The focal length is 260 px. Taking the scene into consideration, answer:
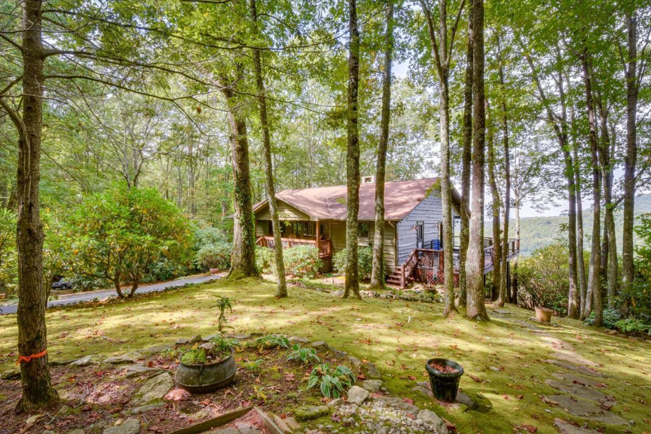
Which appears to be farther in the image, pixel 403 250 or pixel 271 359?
pixel 403 250

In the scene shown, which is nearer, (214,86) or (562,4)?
(214,86)

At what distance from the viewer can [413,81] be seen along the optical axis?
9.75 m

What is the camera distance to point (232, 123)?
8.87 metres

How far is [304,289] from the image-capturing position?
9.07 metres

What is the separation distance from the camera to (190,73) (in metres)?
3.82

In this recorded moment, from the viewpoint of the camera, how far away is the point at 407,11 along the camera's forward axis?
7.69 m

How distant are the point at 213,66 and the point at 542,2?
765 centimetres

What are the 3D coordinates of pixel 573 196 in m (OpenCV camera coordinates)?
(9.14, -0.76, 9.76)

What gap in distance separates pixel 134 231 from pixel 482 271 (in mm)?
8991

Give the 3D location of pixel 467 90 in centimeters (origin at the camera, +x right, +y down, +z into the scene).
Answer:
(365, -327, 679)

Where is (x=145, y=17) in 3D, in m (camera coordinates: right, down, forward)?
(-2.29, -2.54, 3.32)

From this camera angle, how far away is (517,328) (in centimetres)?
641

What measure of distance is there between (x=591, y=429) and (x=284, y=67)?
649cm

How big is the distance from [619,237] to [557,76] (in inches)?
2066

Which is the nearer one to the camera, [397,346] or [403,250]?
[397,346]

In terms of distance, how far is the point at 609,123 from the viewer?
10.5 meters

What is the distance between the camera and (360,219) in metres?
12.5

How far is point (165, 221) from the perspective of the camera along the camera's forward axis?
774 cm

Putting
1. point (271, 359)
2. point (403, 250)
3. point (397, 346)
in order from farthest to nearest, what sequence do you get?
point (403, 250) > point (397, 346) > point (271, 359)

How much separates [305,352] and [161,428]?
1721 millimetres

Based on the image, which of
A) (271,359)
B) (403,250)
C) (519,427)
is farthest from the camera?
(403,250)

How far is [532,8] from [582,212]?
765cm
